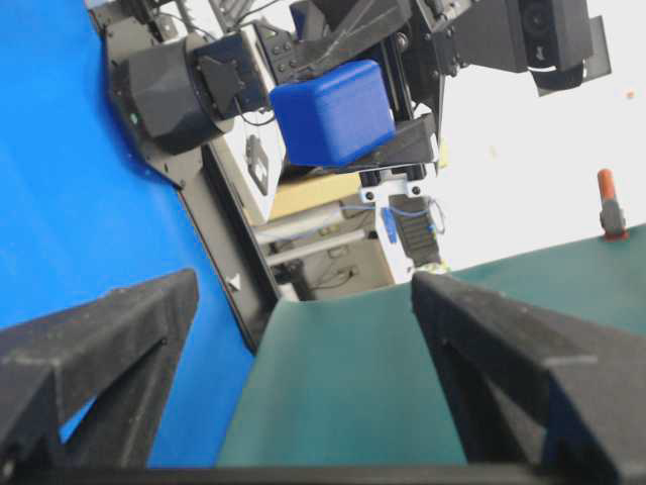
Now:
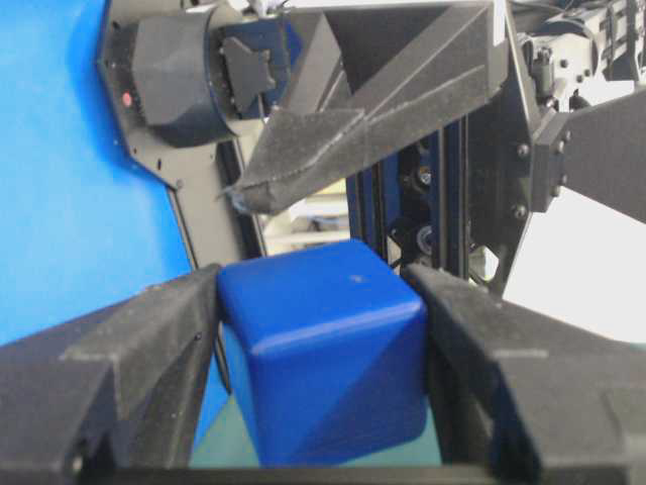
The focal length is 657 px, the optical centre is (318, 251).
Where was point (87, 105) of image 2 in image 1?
[105, 126]
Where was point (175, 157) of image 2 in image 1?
[176, 161]
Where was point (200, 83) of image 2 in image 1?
[188, 94]
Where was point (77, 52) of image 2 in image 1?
[90, 86]
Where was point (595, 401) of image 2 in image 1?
on the gripper
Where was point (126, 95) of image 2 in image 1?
[133, 115]
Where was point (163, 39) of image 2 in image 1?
[151, 67]
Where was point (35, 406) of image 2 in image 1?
on the gripper
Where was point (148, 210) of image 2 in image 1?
[164, 206]
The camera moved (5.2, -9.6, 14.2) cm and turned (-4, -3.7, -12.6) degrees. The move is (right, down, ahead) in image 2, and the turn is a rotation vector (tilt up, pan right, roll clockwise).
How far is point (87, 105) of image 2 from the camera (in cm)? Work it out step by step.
In image 1: (105, 126)
Lens distortion: small
Corrected for the turn = (105, 126) rotated by (4, 3.7, 12.6) degrees = (184, 41)
Parallax in x = 184 − 87 = 97 px
Pixels from centre = 184 − 318 = -134 px
Depth = (focal length × move right − pixels from centre × move ahead) / parallax = (657 × 5.2 − (-134) × 14.2) / 97 = (3416.4 − (-1902.8)) / 97 = 5319.2 / 97 = 54.8 cm
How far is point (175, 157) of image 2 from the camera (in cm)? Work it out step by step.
In image 1: (176, 161)
Lens distortion: small
Corrected for the turn = (176, 161) rotated by (4, 3.7, 12.6) degrees = (246, 91)
Parallax in x = 246 − 175 = 71 px
Pixels from centre = 246 − 318 = -72 px
Depth = (focal length × move right − pixels from centre × move ahead) / parallax = (657 × 5.2 − (-72) × 14.2) / 71 = (3416.4 − (-1022.4)) / 71 = 4438.8 / 71 = 62.5 cm
